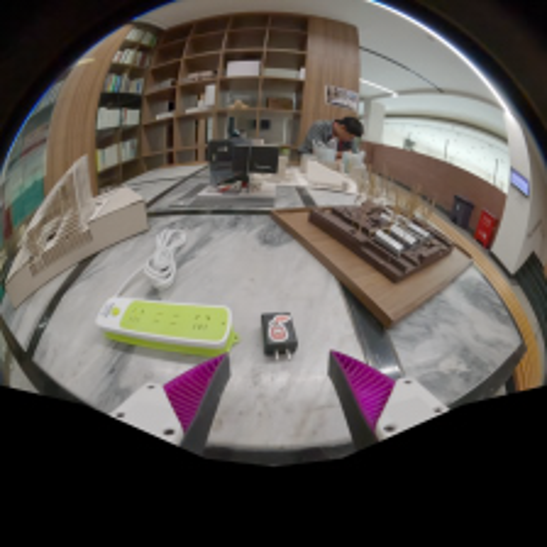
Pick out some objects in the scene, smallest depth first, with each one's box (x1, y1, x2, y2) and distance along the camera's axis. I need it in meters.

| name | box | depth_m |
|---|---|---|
| green white power strip | [95, 295, 239, 357] | 0.227 |
| black power adapter | [261, 313, 298, 359] | 0.248 |
| brown wooden board | [271, 208, 471, 327] | 0.324 |

